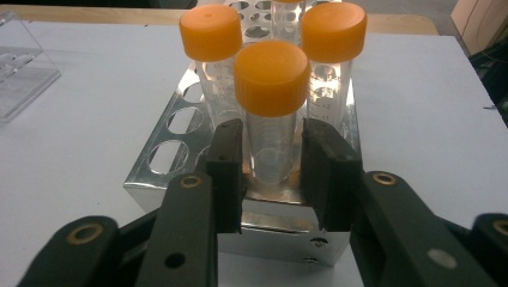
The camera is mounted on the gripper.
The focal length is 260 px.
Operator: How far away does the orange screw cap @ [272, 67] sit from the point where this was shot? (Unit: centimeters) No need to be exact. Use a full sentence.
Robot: From the viewpoint of this photo, the orange screw cap @ [272, 67] is 6 cm away.
